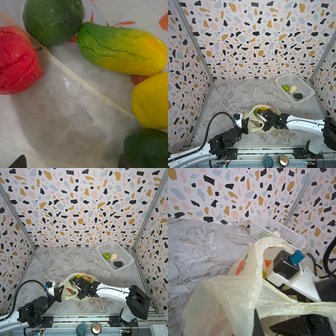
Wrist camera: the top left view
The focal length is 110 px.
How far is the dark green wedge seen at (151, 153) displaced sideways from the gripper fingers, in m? 0.086m right.
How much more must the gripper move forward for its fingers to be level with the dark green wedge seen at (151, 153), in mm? 18mm.
